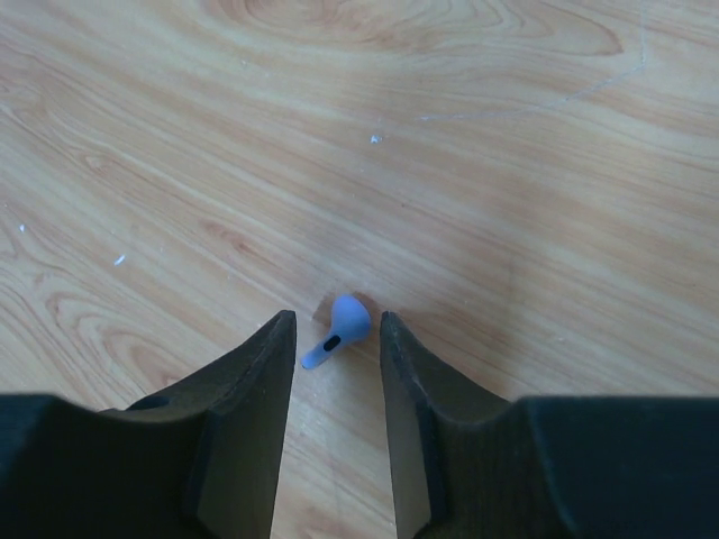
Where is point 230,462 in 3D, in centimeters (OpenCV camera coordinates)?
(-2.0, 3.2, 7.0)

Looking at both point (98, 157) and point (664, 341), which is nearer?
point (664, 341)

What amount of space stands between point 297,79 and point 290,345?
10.2 centimetres

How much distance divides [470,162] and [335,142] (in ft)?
0.164

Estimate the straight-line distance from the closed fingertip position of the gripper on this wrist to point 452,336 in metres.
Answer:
0.039

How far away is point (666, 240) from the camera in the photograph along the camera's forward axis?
130 millimetres

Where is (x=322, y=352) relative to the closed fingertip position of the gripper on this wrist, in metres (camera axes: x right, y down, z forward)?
(-0.005, 0.010, 0.004)

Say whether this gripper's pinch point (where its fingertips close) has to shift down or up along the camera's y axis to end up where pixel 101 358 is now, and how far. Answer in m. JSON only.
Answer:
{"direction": "down", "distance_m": 0.023}

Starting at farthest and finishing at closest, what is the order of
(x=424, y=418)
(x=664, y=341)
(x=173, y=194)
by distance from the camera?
(x=173, y=194), (x=664, y=341), (x=424, y=418)

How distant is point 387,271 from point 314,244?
3.0cm

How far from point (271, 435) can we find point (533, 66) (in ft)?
0.447

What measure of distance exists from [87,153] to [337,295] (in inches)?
5.50

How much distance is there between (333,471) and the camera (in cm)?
16.3

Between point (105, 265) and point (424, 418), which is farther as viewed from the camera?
point (105, 265)

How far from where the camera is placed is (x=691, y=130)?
0.128 meters

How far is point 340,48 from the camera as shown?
0.162 meters

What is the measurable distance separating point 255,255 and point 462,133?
0.090m

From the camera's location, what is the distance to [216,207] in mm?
179

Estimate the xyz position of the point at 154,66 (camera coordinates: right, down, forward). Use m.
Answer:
(-0.088, -0.087, 0.189)

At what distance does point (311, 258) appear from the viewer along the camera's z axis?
0.543 feet

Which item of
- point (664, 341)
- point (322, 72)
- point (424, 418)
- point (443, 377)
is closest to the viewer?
point (424, 418)

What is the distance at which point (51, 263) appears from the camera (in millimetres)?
208

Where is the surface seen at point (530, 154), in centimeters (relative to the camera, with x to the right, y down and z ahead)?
(5.7, -3.6, 14.1)

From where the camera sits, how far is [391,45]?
15.6 centimetres

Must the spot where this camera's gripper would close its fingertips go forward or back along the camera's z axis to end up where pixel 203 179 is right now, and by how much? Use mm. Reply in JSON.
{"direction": "forward", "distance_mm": 32}

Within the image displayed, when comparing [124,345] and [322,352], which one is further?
[124,345]

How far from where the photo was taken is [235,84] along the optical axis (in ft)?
0.578
